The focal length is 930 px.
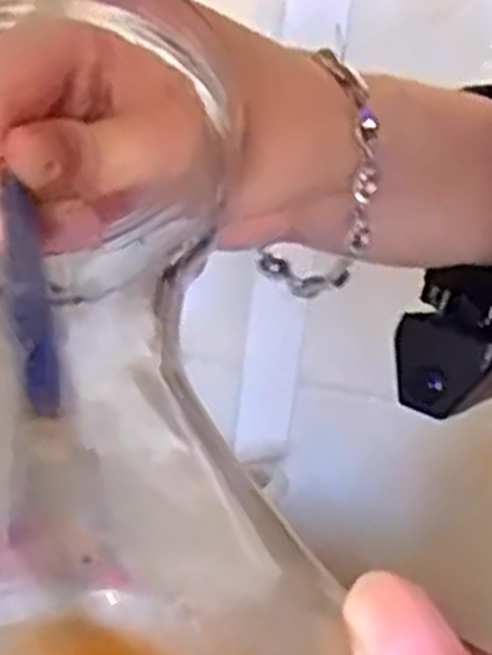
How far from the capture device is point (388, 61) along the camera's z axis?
92.1 centimetres

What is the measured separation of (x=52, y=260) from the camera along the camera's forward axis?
0.18 metres

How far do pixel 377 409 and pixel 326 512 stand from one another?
0.422 feet

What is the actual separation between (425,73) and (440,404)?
2.214 feet

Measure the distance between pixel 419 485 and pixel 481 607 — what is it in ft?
0.54

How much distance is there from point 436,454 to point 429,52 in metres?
0.40

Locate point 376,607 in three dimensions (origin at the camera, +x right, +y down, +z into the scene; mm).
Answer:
(14, 29, 97)

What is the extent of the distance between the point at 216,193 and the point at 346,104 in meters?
0.05

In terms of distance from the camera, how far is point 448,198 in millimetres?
313

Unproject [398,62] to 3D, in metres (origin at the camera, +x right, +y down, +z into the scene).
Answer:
(0.136, -0.236, 0.925)

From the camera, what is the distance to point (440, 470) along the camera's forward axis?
1.04 metres

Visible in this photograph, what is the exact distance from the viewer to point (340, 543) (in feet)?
3.41

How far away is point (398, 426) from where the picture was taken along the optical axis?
1.01 metres

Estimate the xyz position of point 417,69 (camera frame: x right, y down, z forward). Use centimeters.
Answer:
(15.4, -23.0, 93.0)

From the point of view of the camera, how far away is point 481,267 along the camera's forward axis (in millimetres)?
321

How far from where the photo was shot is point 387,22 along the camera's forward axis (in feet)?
2.99

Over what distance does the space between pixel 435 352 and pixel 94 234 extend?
156mm

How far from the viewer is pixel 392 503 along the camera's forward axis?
3.407 feet
